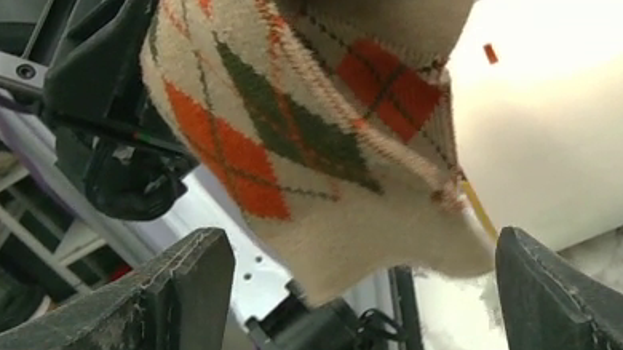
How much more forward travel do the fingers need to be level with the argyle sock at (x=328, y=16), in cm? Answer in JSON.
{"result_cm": 4.6}
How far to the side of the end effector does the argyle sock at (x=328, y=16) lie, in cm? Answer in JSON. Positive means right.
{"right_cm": -0.8}
